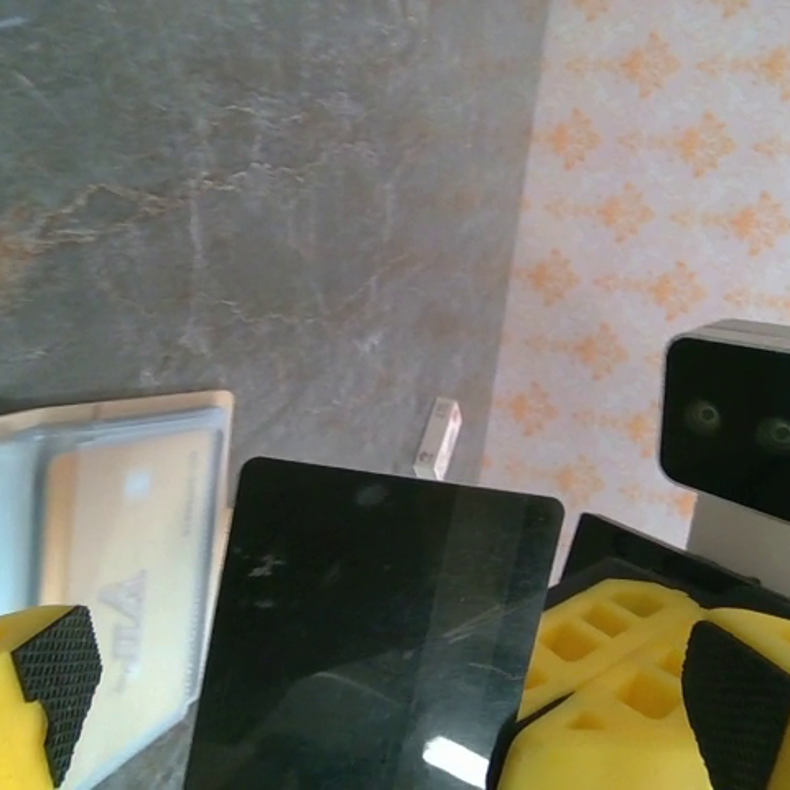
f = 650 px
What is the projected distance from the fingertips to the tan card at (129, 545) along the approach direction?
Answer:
60 mm ahead.
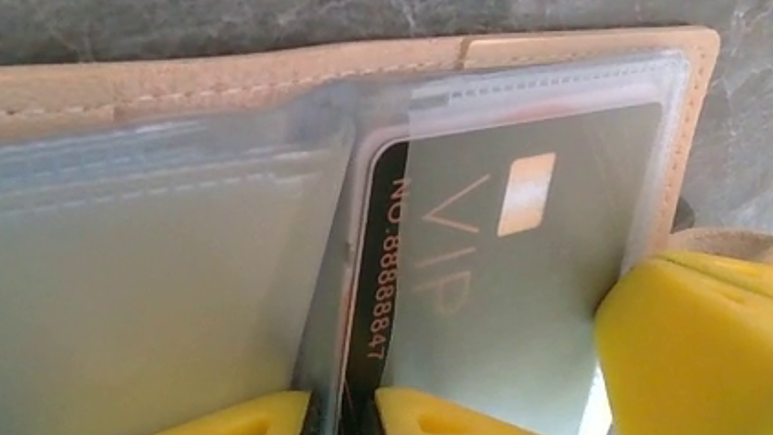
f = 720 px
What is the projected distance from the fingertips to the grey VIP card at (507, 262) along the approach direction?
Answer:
13 mm ahead.
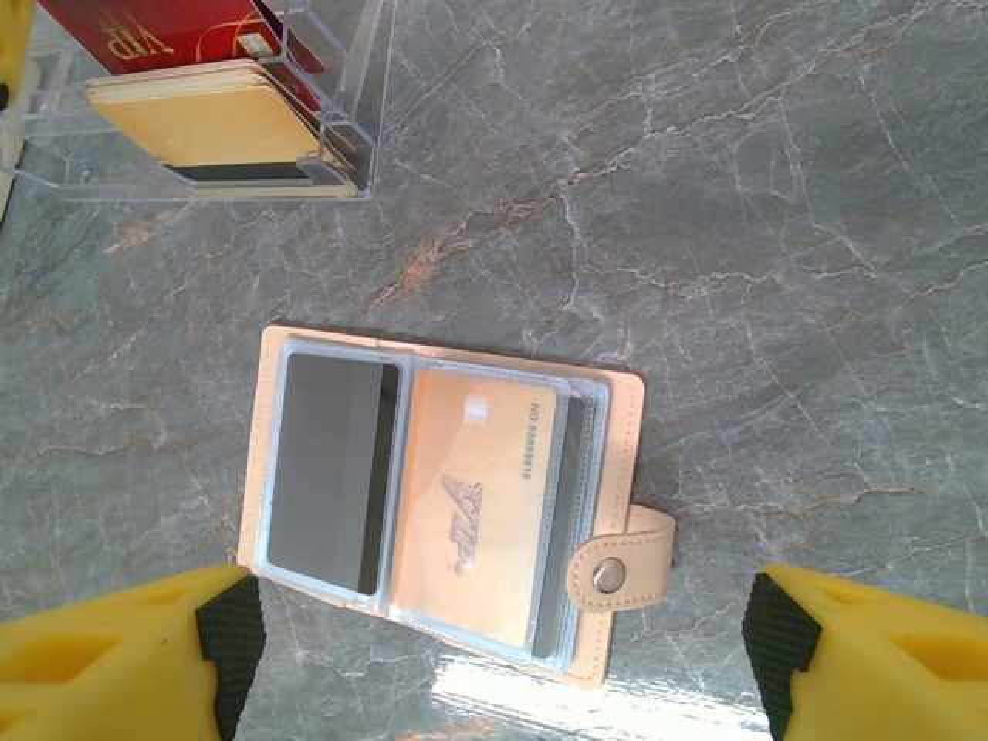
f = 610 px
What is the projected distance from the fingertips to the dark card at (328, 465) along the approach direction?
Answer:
124 mm ahead.
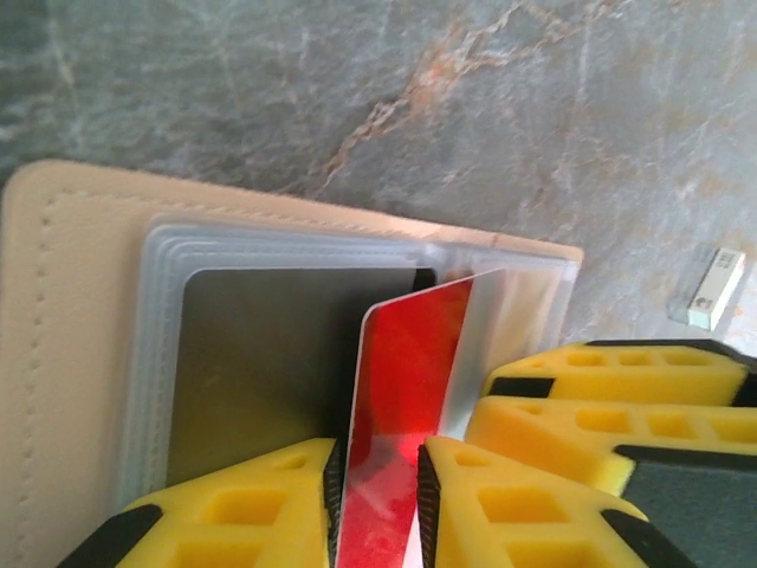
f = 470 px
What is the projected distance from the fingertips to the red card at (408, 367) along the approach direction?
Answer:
11 mm ahead.
